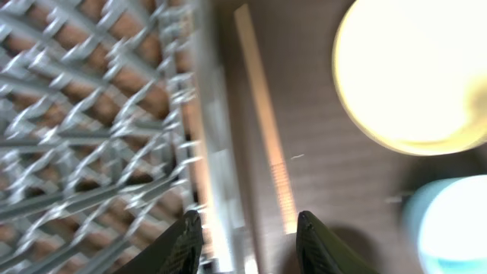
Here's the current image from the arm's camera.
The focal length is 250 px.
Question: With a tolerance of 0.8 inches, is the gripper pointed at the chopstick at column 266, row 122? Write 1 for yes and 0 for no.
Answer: 0

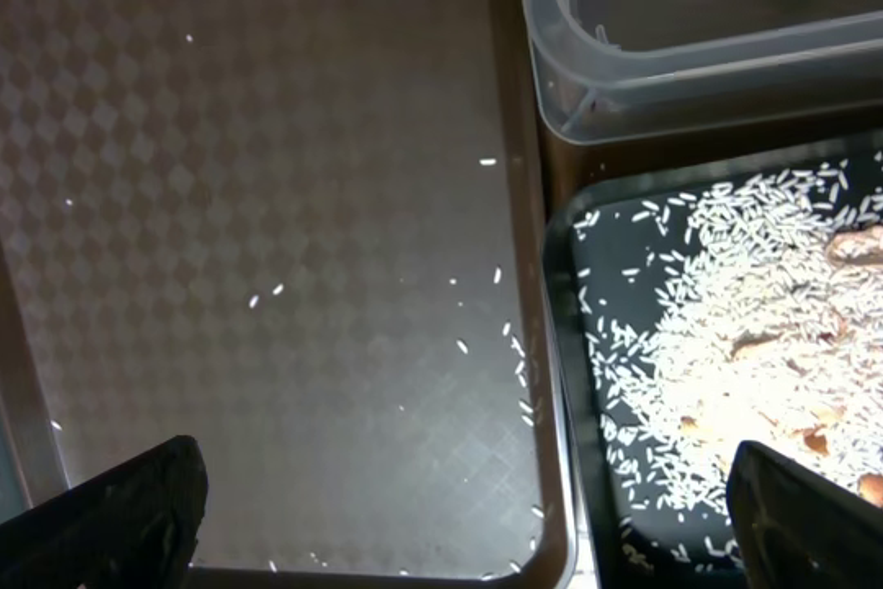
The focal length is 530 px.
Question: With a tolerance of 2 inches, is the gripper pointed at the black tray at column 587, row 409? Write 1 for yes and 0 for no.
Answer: 0

